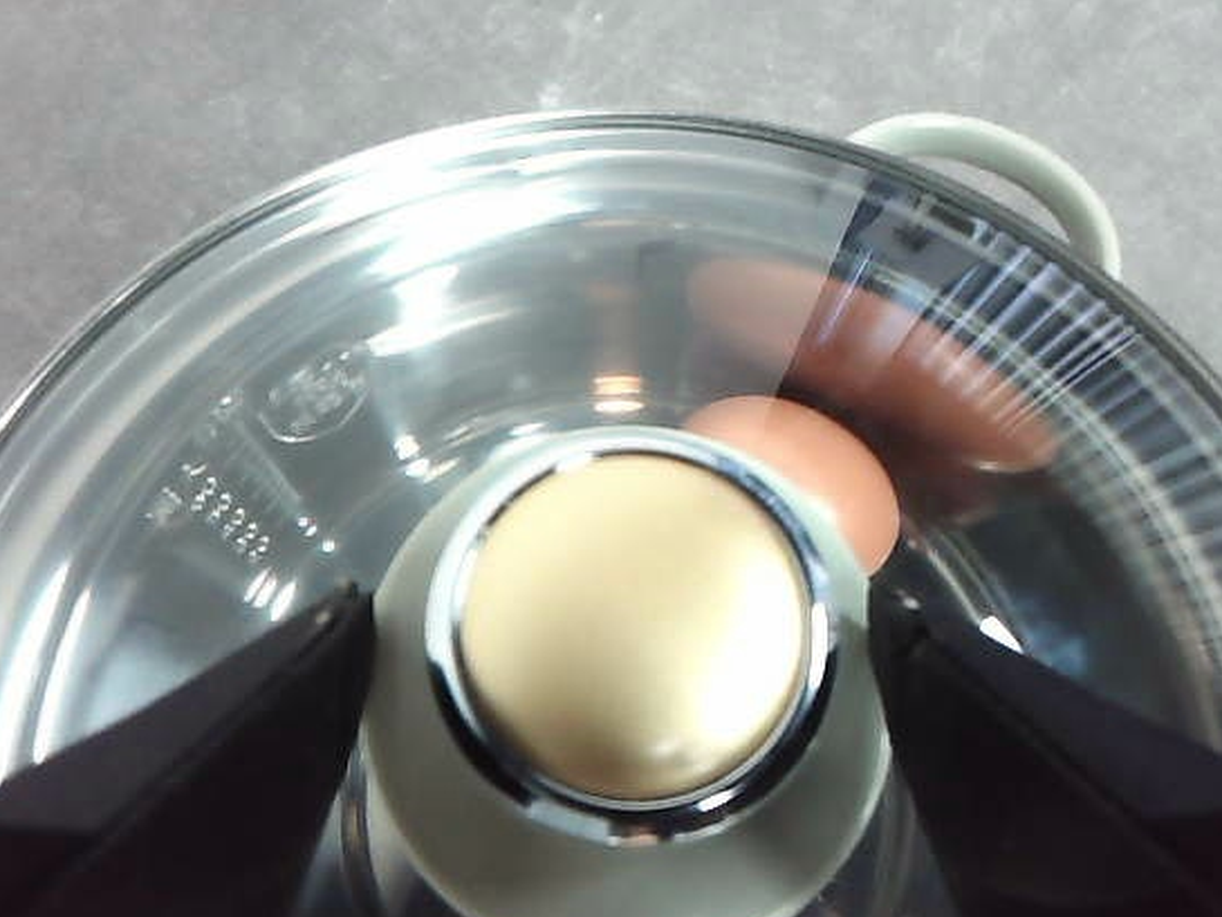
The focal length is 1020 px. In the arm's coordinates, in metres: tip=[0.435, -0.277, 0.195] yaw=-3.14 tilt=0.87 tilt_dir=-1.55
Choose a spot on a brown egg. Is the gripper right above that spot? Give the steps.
Brown egg: pixel (790, 438)
Spot straight below the gripper: (619, 613)
Offset right in the image ≈ 0.037 m
Offset up in the image ≈ 0.069 m
Image right, in the arm's axes = (cos(yaw), sin(yaw)) = (cos(-3.14), sin(-3.14)) = (-1.000, -0.002)
Image up, in the arm's axes = (-sin(yaw), cos(yaw)) = (0.002, -1.000)
Move = offset right × image right + offset up × image up = 0.037 × (-1.000, -0.002) + 0.069 × (0.002, -1.000) = (-0.037, -0.069) m
New position = tip + move = (0.435, -0.277) + (-0.037, -0.069) = (0.398, -0.346) m
Length of the move = √((-0.037)² + (-0.069)²) = 0.078 m
Lined up (within 0.02 m)? 0.078 ≥ 0.02, so no
